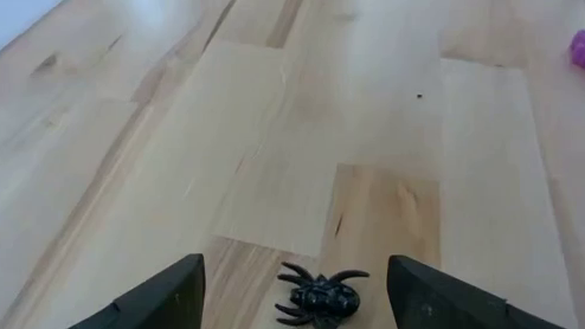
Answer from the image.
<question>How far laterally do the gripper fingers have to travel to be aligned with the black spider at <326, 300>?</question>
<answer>0.011 m right</answer>
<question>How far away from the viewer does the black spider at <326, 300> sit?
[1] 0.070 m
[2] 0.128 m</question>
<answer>2</answer>
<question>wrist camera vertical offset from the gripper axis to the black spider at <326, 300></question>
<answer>0.018 m down</answer>
